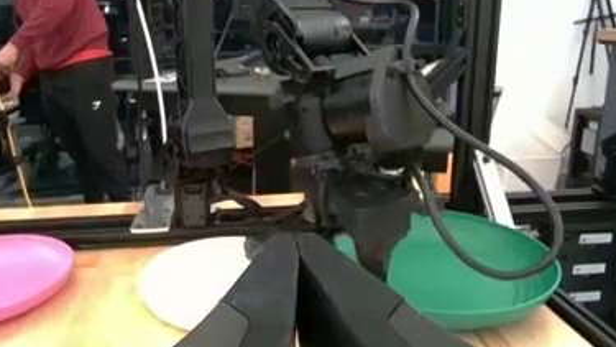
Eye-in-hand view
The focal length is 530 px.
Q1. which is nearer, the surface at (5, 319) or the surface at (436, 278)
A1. surface at (5, 319)

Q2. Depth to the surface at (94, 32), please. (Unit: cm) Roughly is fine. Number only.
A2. 203

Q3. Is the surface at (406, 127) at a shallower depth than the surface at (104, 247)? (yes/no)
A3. yes

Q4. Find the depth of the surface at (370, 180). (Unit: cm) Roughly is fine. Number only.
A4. 45

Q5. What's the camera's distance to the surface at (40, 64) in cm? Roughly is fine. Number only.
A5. 198

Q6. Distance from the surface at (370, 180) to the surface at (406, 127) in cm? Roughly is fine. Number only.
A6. 6

